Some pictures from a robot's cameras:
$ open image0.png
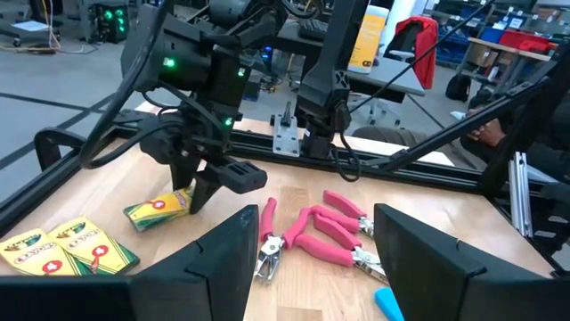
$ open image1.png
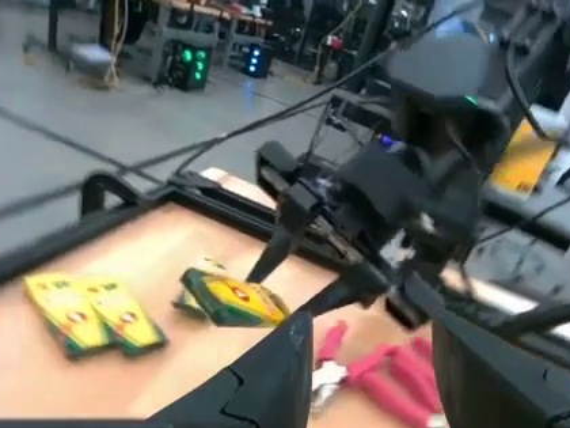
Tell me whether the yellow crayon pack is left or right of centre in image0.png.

left

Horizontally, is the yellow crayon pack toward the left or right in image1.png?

left

